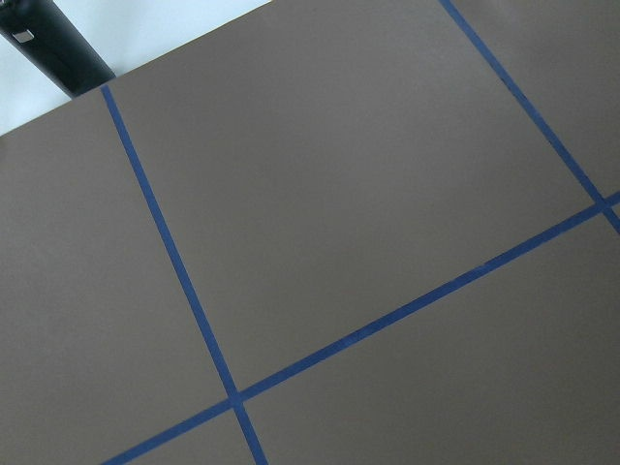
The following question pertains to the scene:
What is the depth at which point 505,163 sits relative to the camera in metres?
0.460

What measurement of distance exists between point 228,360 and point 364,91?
320mm

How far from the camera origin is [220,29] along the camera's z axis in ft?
1.783

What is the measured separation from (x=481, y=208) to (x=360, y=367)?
19.7 centimetres

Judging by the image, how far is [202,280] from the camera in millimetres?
459

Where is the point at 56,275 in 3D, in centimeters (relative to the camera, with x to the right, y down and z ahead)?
(-26.9, 4.3, 47.6)

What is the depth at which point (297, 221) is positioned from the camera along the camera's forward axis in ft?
1.530

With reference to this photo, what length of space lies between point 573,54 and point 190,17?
48.6 cm

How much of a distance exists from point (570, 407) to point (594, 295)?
0.103 meters

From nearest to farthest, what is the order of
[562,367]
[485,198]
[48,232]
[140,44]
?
[562,367] < [485,198] < [48,232] < [140,44]

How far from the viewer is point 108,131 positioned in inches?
20.45

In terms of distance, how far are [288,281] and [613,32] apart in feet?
1.462

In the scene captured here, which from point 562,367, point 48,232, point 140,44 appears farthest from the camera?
point 140,44

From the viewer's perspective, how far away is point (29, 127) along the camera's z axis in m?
0.532

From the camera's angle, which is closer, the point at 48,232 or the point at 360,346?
the point at 360,346

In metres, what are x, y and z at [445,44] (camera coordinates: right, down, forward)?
(0.151, -0.215, 0.507)

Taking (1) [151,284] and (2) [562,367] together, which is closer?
(2) [562,367]

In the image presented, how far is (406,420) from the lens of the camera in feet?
1.325

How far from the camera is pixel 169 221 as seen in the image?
48.1cm

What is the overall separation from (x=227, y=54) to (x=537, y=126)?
0.355 metres

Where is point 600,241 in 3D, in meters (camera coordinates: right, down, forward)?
(0.276, 0.006, 0.428)

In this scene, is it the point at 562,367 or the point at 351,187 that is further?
the point at 351,187

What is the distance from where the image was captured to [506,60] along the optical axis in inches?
19.41
